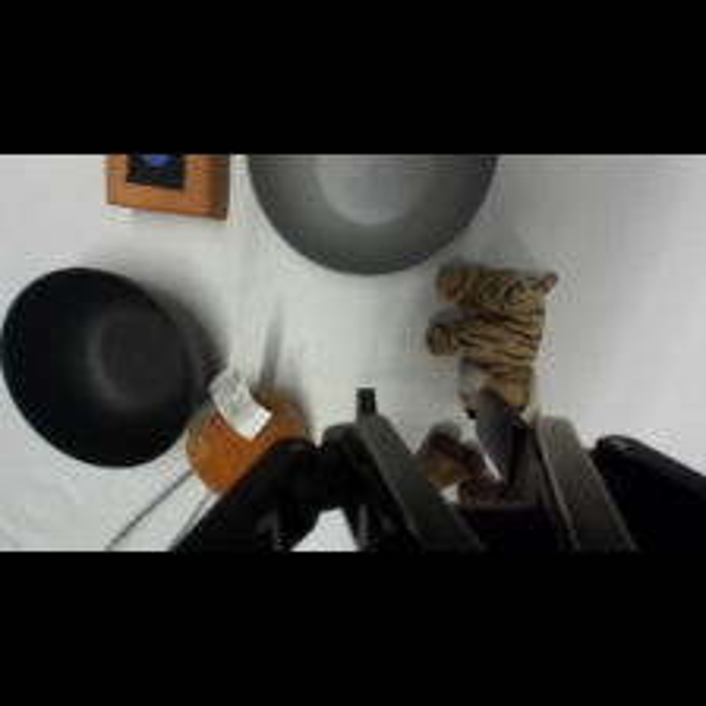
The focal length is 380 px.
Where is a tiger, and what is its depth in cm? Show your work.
Position in the image: (502, 332)
Edge pixels: (445, 321), (540, 344)
Apparent size = sqrt((540 - 445)**2 + (344 - 321)**2) = 98 px
Real size ~ 7.6 cm
Distance = focal length * real size / apparent size = 380 * 7.6 / 98 = 29.5 cm
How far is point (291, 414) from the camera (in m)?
0.34
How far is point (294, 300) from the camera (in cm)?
35.4
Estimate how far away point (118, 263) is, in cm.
36.3
